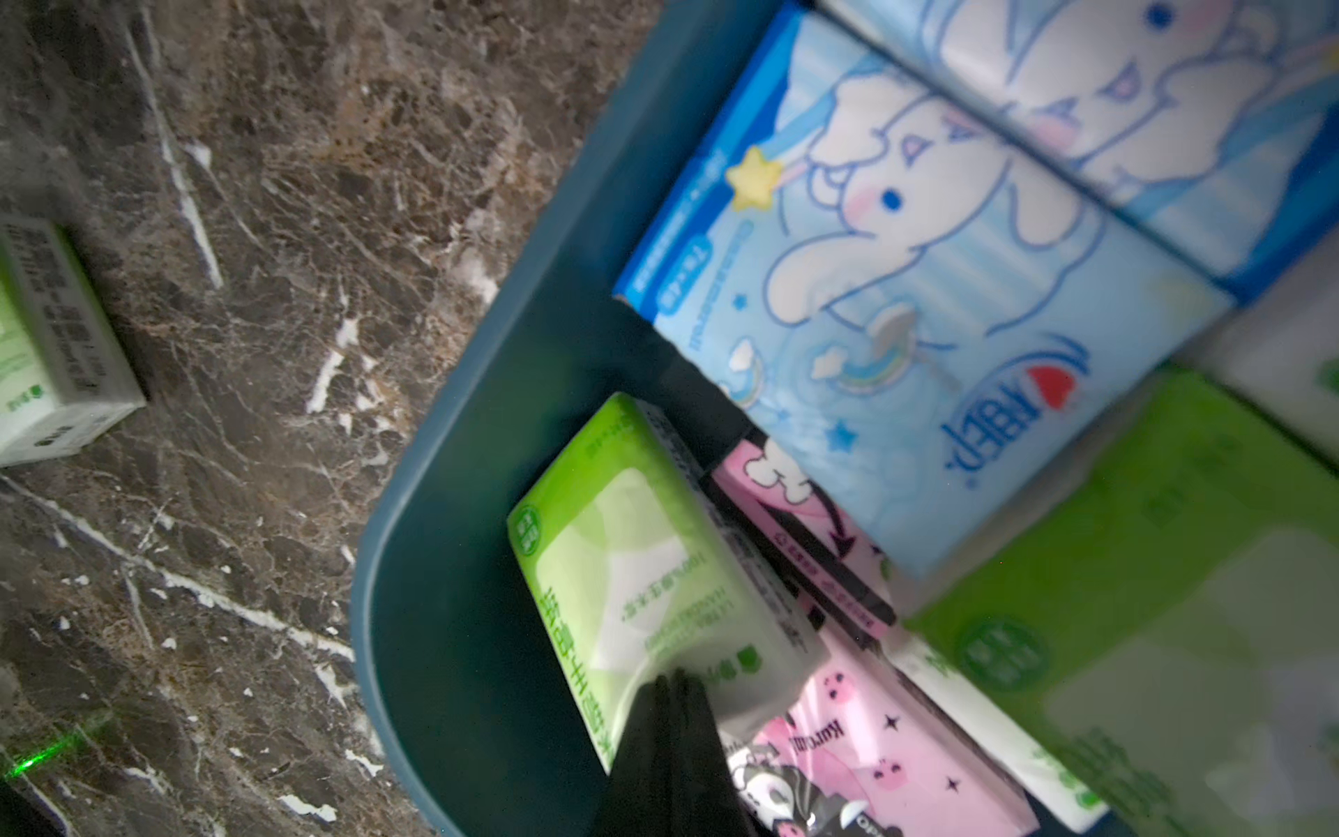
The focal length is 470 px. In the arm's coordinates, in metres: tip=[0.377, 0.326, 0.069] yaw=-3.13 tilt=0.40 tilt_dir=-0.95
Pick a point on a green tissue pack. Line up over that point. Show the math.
Green tissue pack: at (657, 591)
Spot straight below the gripper: (706, 578)
Gap right in the image ≈ -0.003 m
Gap up in the image ≈ 0.018 m, after correcting for the viewing angle (in raw pixels, the point is below the landing spot)
Image right, in the arm's axes = (cos(yaw), sin(yaw)) = (cos(-3.13), sin(-3.13)) = (-1.000, -0.012)
Image up, in the arm's axes = (-sin(yaw), cos(yaw)) = (0.012, -1.000)
Move = gap right × image right + gap up × image up = -0.003 × (-1.000, -0.012) + 0.018 × (0.012, -1.000) = (0.003, -0.018) m
New position = tip + move = (0.377, 0.326) + (0.003, -0.018) = (0.380, 0.308) m
Distance to move = √(0.003² + (-0.018)²) = 0.018 m
Lined up to begin with (within 0.02 m)? 0.018 < 0.02, so yes
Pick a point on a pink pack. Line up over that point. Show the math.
Pink pack: at (858, 765)
Spot straight below the gripper: (706, 578)
Gap right in the image ≈ 0.040 m
Gap up in the image ≈ -0.019 m
Image right, in the arm's axes = (cos(yaw), sin(yaw)) = (cos(-3.13), sin(-3.13)) = (-1.000, -0.012)
Image up, in the arm's axes = (-sin(yaw), cos(yaw)) = (0.012, -1.000)
Move = gap right × image right + gap up × image up = 0.040 × (-1.000, -0.012) + (-0.019) × (0.012, -1.000) = (-0.040, 0.019) m
New position = tip + move = (0.377, 0.326) + (-0.040, 0.019) = (0.337, 0.345) m
Distance to move = √((-0.040)² + 0.019²) = 0.044 m
Lined up to begin with (within 0.02 m)? 0.044 ≥ 0.02, so no
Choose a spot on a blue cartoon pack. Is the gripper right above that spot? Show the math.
Blue cartoon pack: at (918, 306)
Spot straight below the gripper: (706, 578)
Gap right in the image ≈ 0.041 m
Gap up in the image ≈ 0.071 m
Image right, in the arm's axes = (cos(yaw), sin(yaw)) = (cos(-3.13), sin(-3.13)) = (-1.000, -0.012)
Image up, in the arm's axes = (-sin(yaw), cos(yaw)) = (0.012, -1.000)
Move = gap right × image right + gap up × image up = 0.041 × (-1.000, -0.012) + 0.071 × (0.012, -1.000) = (-0.040, -0.071) m
New position = tip + move = (0.377, 0.326) + (-0.040, -0.071) = (0.337, 0.255) m
Distance to move = √((-0.040)² + (-0.071)²) = 0.081 m
Lined up (within 0.02 m)? 0.081 ≥ 0.02, so no
